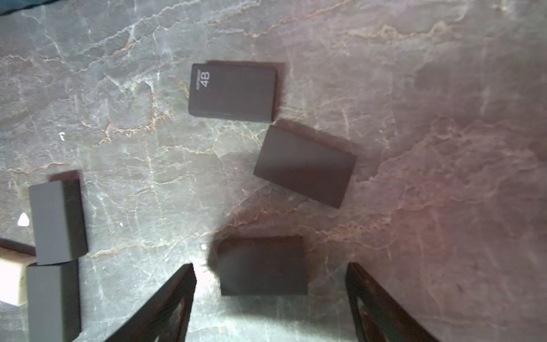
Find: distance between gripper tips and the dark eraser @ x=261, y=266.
0.7 centimeters
